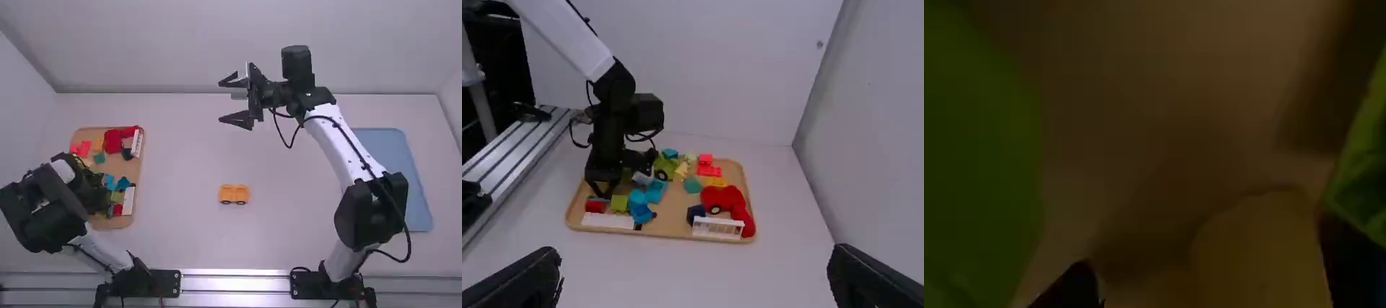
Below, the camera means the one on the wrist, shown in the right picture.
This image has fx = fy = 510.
Q1. How far the fingers are from the yellow block seen at (1265, 305)? [centimeters]
A1. about 3.0 centimeters

